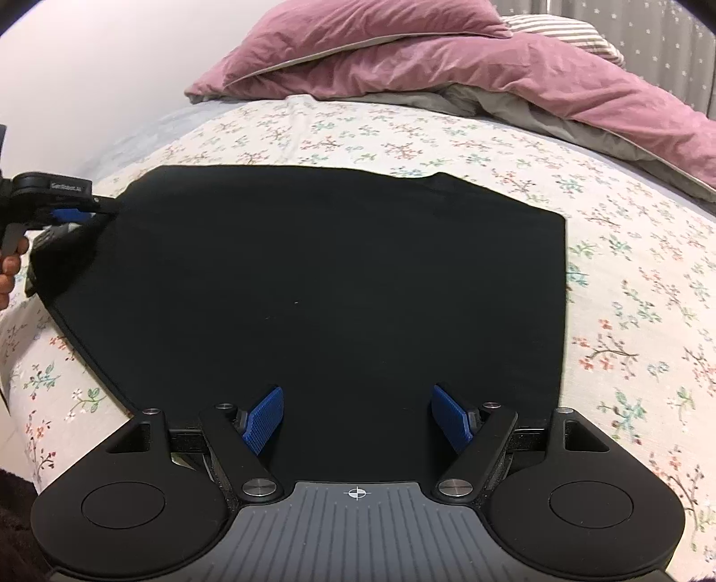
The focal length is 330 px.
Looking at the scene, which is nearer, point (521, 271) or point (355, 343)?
point (355, 343)

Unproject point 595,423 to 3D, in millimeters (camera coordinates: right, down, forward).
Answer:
(136, 66, 151)

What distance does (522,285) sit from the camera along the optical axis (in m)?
0.204

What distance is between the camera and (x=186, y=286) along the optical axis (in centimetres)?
18.7

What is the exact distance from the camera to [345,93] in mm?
608

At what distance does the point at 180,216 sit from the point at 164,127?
531 millimetres

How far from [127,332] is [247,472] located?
158 mm

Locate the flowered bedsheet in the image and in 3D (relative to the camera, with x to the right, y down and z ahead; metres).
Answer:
(626,314), at (0.209, 0.003, 0.203)

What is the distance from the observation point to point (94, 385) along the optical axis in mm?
169

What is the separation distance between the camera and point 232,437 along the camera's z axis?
0.242 feet

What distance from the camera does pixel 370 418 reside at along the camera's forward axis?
137 millimetres

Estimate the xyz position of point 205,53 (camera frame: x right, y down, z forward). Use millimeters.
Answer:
(-697, -1140, 1025)

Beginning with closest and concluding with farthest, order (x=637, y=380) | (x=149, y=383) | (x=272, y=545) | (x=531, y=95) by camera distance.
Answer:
(x=272, y=545) → (x=149, y=383) → (x=637, y=380) → (x=531, y=95)

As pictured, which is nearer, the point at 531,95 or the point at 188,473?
the point at 188,473

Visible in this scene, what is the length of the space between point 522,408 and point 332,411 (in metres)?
0.086

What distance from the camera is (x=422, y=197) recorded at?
0.889ft

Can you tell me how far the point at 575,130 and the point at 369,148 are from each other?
15.95 inches

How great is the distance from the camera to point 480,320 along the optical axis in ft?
0.610
